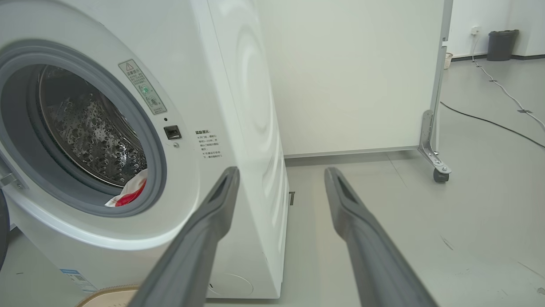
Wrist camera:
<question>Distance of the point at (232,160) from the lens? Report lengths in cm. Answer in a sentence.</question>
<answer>The range from the camera to the point at (232,160) is 32.2 centimeters.</answer>
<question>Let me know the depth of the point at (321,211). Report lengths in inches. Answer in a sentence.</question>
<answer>Looking through the camera, the point at (321,211) is about 31.0 inches away.</answer>
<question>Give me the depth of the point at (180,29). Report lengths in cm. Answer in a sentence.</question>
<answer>The distance from the camera to the point at (180,29) is 26.5 centimeters.</answer>
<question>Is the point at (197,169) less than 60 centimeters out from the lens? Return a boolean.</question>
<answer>True</answer>
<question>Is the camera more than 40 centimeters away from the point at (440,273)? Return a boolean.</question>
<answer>True</answer>
